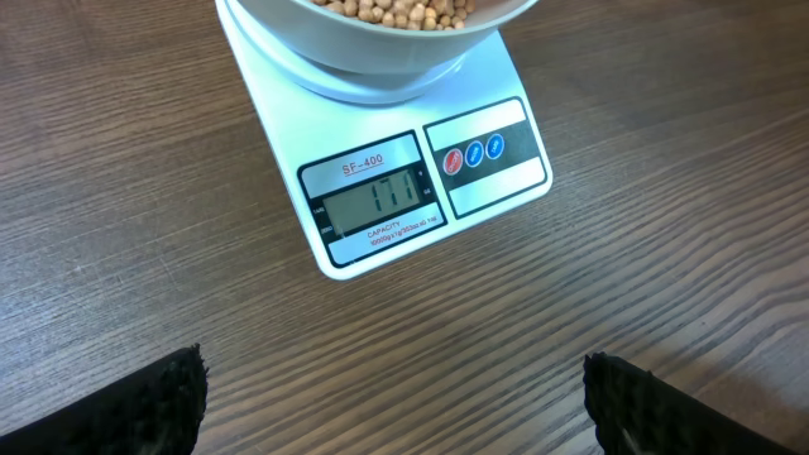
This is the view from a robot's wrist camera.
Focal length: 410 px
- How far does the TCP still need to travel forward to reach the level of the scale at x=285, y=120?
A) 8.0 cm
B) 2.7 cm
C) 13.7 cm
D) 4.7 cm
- C
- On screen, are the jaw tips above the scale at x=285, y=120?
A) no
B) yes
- A
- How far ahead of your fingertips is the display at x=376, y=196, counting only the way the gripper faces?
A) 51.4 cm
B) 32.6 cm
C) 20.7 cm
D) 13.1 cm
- D
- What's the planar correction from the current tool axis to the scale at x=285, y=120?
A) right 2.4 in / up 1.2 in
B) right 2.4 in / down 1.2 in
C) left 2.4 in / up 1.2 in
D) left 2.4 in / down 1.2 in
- C
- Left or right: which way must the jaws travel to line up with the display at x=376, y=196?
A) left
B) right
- A
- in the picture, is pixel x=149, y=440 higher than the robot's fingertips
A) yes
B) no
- B
